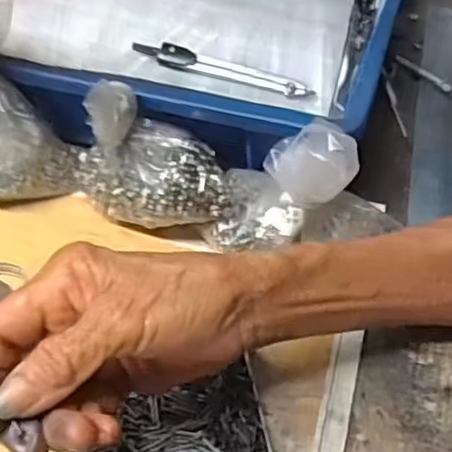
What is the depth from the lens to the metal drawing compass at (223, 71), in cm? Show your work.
Edges: (132, 44), (309, 96)
Real span across the line of sight ≈ 11.5 cm
Span in the image = √((309 − 132)² + (96 − 44)²) = 184 px
Focal length ≈ 630 px
Distance = focal length × real span / span in the image = 630 × 11.5 / 184 = 39.4 cm
